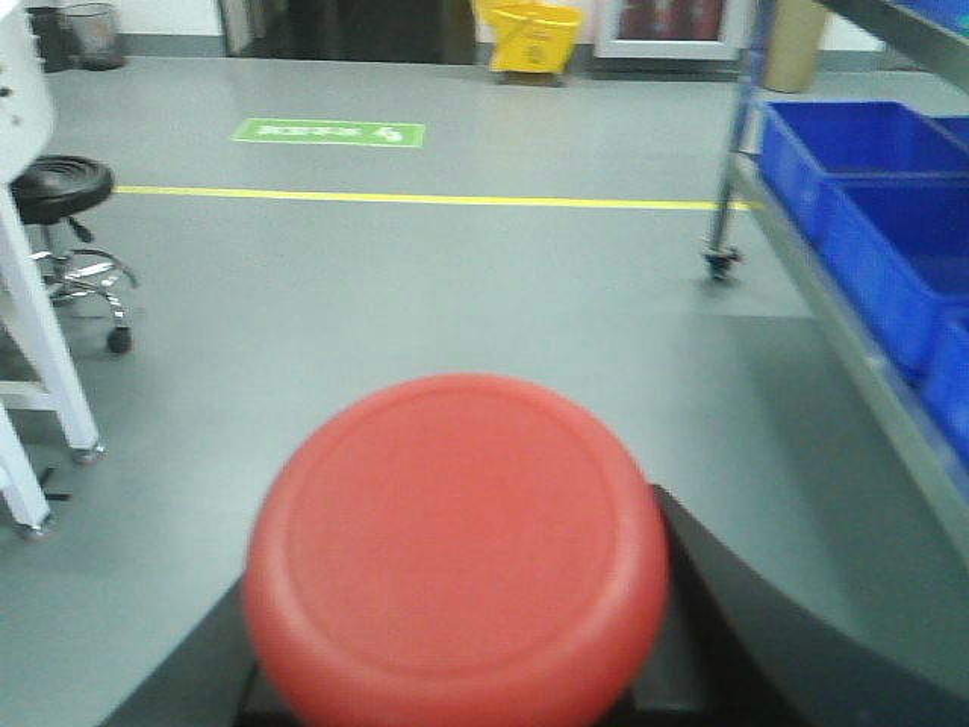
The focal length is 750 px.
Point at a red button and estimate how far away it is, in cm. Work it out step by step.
Pixel: (456, 568)
Opposite edges: (250, 550), (665, 550)
Size in the image = 665 − 250 = 415 px
Actual size ≈ 4.4 cm
Distance from the camera = focal length × actual size ÷ size in the image = 750 × 4.4 ÷ 415 = 8.0 cm
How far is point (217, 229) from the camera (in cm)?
250.1
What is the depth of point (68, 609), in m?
1.336
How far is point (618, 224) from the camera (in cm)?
256.5
